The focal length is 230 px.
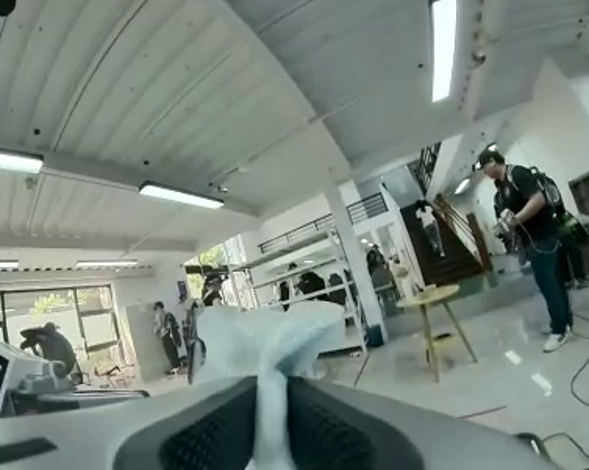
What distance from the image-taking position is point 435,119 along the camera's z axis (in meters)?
3.12

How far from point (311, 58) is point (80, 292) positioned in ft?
19.79

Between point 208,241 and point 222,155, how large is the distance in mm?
2554

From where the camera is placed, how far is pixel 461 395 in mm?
1291

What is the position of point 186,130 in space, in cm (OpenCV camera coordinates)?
(-104.9, -106.3, 214.1)

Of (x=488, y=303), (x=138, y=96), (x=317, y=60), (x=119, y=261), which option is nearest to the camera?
(x=138, y=96)

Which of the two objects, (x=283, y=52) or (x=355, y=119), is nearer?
(x=283, y=52)

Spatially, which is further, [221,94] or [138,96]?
[221,94]

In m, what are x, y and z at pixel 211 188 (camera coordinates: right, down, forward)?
(-1.202, -0.704, 3.329)

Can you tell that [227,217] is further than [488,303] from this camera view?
Yes

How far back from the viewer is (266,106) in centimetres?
222.4

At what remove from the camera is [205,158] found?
2.65 m

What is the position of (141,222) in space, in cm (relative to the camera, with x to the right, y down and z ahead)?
(-245.1, -25.0, 337.4)

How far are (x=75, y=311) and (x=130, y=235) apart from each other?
97.45 inches

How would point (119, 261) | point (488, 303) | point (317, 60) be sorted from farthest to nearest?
1. point (119, 261)
2. point (488, 303)
3. point (317, 60)

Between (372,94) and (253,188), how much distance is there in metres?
2.12

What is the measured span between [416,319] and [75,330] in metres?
6.60

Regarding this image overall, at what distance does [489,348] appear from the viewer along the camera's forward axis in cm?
175.5

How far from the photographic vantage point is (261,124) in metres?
2.44

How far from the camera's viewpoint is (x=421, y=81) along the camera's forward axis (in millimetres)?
2337

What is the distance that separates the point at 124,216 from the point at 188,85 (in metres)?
2.33

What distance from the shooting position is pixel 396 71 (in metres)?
2.14

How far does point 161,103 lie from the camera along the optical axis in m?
1.75
